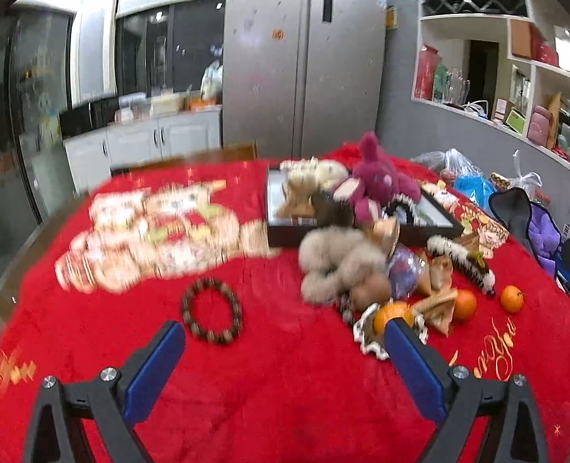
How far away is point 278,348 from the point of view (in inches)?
7.59

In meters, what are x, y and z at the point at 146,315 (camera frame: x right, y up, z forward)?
(-0.139, -0.081, 0.208)

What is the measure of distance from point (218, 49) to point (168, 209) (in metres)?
1.90

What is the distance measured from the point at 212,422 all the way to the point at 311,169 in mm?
362

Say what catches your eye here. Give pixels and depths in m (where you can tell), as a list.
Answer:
- dark bead bracelet (212, 311)
- beige plush (312, 178): 0.371 m
- purple bag (544, 226)
- purple plush (376, 174): 0.359 m
- frilly white band (365, 342)
- table (292, 403): 0.151 m

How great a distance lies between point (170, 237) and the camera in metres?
0.32

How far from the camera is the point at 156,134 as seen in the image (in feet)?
4.75

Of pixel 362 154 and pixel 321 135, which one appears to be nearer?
pixel 362 154

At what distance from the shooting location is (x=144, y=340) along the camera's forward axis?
18.4 cm

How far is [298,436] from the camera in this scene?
0.13 meters

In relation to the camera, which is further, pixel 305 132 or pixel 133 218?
pixel 305 132

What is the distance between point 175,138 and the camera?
59.21 inches

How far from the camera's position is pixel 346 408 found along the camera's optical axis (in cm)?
14.6

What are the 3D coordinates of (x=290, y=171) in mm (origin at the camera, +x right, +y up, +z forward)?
(9, 97, 387)

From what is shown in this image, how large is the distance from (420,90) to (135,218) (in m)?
1.30

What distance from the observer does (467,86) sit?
2.549ft

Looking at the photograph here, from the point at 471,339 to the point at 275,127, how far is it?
1278 mm

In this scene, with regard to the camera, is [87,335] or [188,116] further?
[188,116]
